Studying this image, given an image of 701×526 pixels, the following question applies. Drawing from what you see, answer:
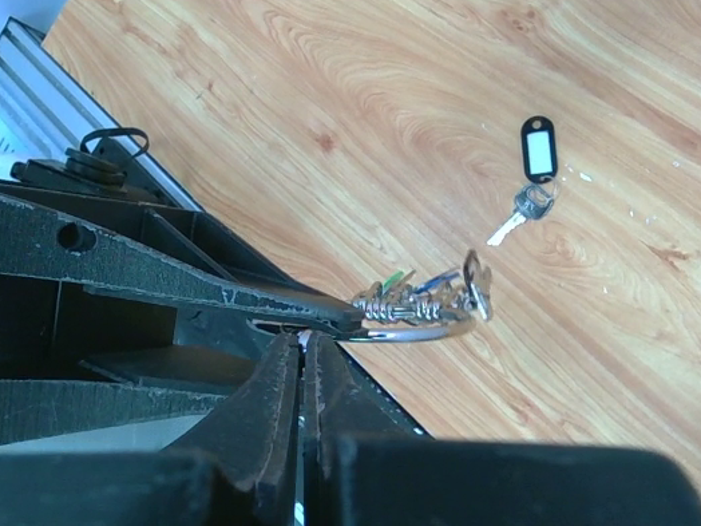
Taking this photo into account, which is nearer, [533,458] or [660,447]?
[533,458]

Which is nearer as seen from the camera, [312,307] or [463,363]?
[312,307]

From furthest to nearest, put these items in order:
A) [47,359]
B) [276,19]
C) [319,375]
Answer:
1. [276,19]
2. [47,359]
3. [319,375]

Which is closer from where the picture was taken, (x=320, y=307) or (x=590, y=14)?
(x=320, y=307)

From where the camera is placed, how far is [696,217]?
388mm

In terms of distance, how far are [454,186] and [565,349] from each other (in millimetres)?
141

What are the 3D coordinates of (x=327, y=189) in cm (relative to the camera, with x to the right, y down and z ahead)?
(-2.0, -6.1, 47.7)

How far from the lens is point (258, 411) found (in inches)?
3.55

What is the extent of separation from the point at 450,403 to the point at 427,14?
29.9 centimetres

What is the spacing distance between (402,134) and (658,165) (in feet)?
0.582

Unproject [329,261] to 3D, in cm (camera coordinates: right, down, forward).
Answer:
(-1.8, -0.1, 47.2)

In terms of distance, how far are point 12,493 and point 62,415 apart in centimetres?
13.3

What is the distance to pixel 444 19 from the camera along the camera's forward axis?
45.0cm

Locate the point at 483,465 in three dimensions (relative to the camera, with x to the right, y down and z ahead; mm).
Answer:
(8, 12, 34)

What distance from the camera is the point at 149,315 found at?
0.185 meters

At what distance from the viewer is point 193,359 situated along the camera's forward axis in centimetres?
17.9

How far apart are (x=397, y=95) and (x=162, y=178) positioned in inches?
9.09

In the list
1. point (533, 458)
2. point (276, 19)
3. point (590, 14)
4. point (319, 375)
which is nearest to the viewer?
point (533, 458)

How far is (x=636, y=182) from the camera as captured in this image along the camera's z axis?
0.401 m

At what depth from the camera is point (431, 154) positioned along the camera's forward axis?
1.471 ft

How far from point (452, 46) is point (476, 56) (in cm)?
2.1

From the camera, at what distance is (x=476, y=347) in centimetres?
43.0

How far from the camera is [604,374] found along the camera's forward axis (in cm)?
40.1
